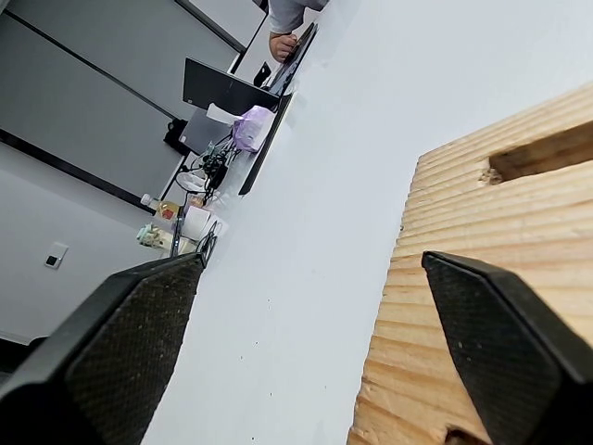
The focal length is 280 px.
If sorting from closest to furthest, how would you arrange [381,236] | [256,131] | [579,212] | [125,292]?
[125,292], [579,212], [381,236], [256,131]

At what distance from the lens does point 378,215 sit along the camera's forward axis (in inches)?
7.55

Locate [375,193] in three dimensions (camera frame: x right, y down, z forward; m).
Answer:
(0.052, -0.035, 0.207)

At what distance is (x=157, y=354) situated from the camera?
0.237ft

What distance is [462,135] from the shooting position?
160 millimetres

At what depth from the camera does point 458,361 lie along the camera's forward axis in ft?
0.260

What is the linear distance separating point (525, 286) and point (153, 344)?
0.089 m

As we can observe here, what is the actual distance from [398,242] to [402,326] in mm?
49

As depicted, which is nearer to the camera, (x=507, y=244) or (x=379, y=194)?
(x=507, y=244)

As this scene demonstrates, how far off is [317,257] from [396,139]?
0.365 ft

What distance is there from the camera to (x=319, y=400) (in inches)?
6.16

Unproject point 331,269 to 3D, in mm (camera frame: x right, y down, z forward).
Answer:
(19, 21, 207)

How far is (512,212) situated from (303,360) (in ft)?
0.465

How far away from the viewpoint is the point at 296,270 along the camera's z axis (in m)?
0.249

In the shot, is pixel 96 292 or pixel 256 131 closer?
pixel 96 292

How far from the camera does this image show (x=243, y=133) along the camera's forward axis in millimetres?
676

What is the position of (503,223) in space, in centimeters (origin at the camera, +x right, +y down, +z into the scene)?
(7.8, -0.7, 11.1)

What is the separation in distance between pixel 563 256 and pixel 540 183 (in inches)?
1.27

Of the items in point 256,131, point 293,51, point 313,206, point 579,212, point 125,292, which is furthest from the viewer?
point 293,51

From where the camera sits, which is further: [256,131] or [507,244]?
[256,131]

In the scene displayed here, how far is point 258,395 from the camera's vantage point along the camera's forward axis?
0.670ft

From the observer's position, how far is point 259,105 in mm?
795

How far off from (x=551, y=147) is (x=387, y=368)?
113 mm
